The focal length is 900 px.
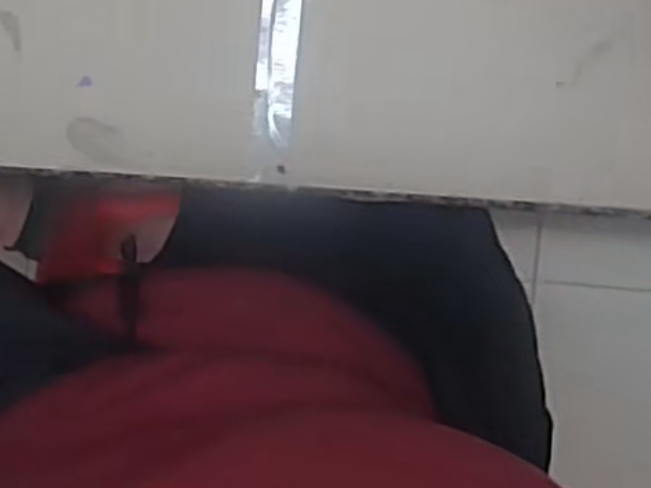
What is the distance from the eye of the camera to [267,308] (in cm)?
44.5

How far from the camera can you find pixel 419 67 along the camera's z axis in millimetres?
387

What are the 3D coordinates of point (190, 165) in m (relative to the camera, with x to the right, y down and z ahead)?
(-0.058, -0.034, 0.384)

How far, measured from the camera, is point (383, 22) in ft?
1.254

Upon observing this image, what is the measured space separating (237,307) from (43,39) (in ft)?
0.521

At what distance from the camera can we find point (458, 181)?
1.312 ft

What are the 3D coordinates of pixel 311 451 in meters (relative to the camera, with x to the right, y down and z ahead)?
(-0.007, 0.066, 0.307)

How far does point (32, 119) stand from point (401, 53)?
6.15 inches

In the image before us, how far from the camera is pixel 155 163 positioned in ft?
1.250

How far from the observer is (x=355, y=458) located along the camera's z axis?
0.306 metres

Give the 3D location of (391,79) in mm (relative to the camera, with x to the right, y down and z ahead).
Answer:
(25, -68, 387)

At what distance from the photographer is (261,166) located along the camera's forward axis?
0.387 m

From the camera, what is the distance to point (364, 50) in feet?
1.258

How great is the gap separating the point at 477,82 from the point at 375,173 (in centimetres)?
5.4

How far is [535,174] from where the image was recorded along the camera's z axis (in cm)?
40.1
